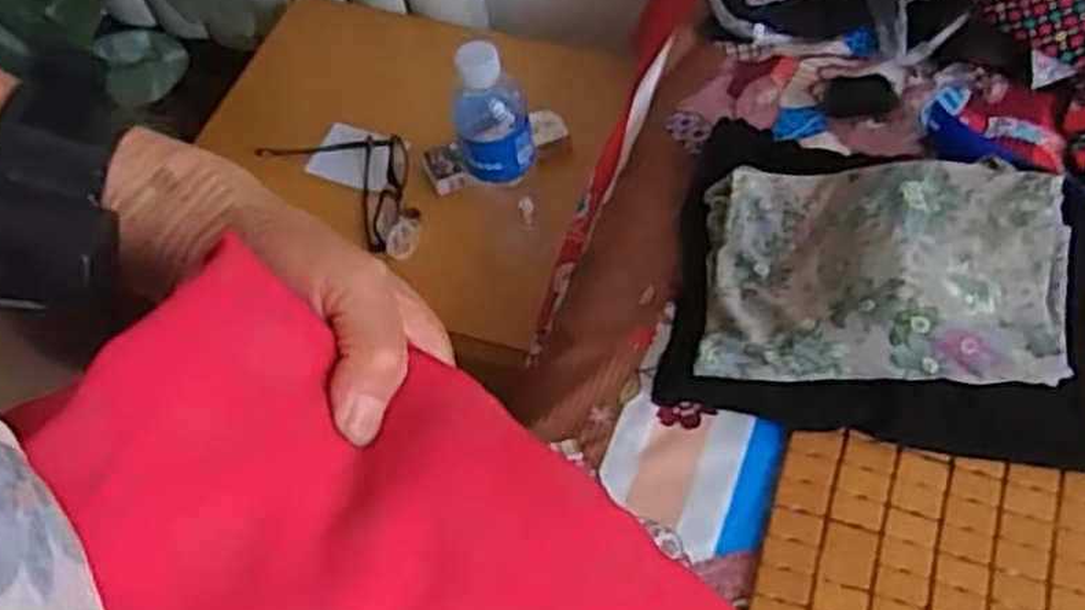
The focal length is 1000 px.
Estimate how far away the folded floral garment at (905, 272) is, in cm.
68.1
